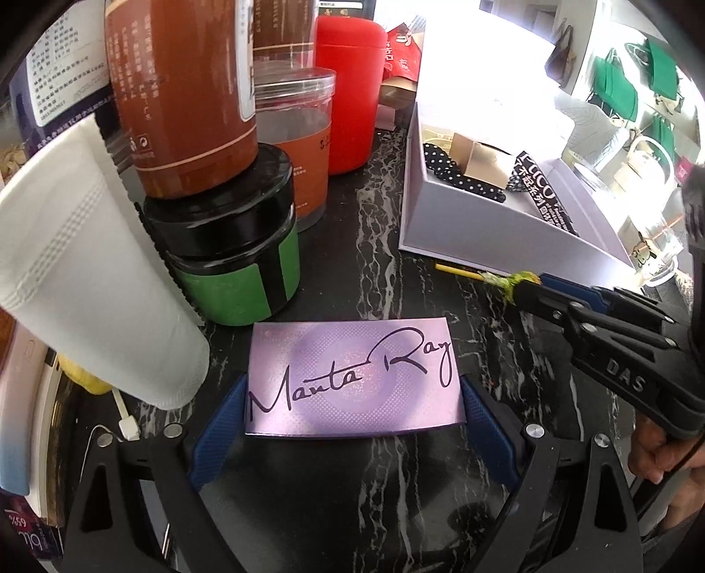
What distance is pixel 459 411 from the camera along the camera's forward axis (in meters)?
0.096

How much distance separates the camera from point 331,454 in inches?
4.44

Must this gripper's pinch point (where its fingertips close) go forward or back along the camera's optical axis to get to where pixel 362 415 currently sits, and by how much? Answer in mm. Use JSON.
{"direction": "back", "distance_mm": 35}

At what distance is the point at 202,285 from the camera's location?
0.108m

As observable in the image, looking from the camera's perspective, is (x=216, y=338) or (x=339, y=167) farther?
(x=339, y=167)

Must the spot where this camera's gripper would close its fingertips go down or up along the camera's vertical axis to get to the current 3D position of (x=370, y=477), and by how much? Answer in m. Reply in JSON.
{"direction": "down", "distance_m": 0.050}

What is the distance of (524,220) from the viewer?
14.3 centimetres

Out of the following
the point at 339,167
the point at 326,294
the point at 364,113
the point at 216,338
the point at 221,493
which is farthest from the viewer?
the point at 339,167

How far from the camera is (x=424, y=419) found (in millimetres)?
95

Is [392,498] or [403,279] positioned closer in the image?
[392,498]

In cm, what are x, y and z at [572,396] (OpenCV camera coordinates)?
(15.6, 6.9, 13.4)

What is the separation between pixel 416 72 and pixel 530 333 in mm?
344

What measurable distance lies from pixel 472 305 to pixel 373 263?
73 millimetres

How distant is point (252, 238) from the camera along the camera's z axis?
0.330 ft

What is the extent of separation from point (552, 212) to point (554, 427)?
0.205 m

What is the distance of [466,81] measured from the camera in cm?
25.4

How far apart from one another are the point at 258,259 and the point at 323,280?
0.064m

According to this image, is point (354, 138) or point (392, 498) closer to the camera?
point (392, 498)

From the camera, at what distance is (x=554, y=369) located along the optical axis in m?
0.146

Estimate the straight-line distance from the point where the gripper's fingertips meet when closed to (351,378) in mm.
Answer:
27

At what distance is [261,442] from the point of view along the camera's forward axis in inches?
4.41

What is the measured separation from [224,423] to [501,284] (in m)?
0.174

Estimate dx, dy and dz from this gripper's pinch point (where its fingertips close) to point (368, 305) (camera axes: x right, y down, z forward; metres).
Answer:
(0.011, -0.031, 0.031)

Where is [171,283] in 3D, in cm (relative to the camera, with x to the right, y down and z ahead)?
(-7.9, -0.7, 10.1)

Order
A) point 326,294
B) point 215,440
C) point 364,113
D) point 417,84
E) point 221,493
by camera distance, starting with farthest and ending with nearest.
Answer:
point 417,84, point 364,113, point 326,294, point 221,493, point 215,440

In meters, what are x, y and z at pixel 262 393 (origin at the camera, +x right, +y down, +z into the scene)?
(-0.035, 0.038, 0.099)

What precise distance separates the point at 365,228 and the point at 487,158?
0.133 meters
